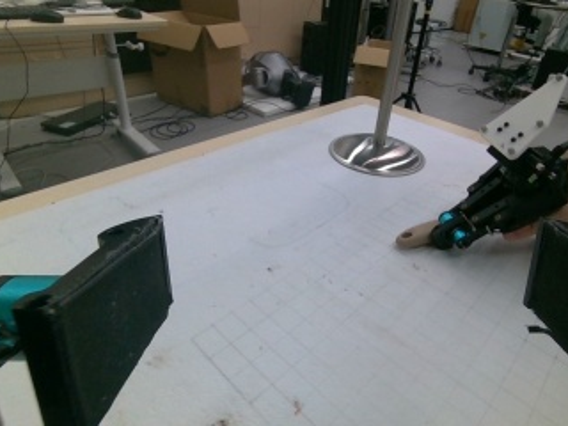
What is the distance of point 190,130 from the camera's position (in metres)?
2.272

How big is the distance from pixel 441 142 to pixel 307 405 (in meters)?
0.543

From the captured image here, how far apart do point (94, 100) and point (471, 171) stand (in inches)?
93.94

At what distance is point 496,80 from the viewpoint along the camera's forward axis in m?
3.432

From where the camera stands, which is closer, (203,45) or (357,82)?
(203,45)

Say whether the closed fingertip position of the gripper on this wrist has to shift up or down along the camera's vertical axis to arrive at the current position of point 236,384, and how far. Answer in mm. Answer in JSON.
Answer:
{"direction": "down", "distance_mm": 113}

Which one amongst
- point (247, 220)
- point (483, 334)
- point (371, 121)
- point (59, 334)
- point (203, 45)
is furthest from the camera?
point (203, 45)

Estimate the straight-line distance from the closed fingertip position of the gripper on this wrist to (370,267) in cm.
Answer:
28.2

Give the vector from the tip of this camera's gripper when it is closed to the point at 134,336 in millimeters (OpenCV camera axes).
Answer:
(-45, 16, -38)

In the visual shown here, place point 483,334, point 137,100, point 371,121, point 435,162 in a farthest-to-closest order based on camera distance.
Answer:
point 137,100, point 371,121, point 435,162, point 483,334

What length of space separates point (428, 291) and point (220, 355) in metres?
0.197

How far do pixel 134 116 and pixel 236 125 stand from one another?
0.629 m

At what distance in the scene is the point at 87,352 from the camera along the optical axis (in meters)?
0.062

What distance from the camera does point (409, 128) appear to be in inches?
27.92

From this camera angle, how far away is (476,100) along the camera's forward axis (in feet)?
10.376

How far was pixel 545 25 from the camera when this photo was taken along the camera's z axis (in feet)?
11.756

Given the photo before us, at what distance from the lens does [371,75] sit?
2.729 metres

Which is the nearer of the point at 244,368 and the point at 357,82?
the point at 244,368

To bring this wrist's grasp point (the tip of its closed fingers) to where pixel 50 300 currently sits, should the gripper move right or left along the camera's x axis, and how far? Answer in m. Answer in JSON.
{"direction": "left", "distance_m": 0.051}

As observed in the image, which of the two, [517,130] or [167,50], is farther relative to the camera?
[167,50]

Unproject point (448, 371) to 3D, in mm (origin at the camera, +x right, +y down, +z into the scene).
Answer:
(126, 122, 286)

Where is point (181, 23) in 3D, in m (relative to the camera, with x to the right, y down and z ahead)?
(-0.570, -1.063, 2.197)

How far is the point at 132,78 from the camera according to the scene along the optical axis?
101.94 inches

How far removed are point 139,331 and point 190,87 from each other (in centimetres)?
255.0

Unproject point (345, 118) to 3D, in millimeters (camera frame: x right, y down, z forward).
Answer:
(118, -183, 736)

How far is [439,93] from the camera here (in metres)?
3.286

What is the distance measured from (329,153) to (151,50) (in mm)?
2299
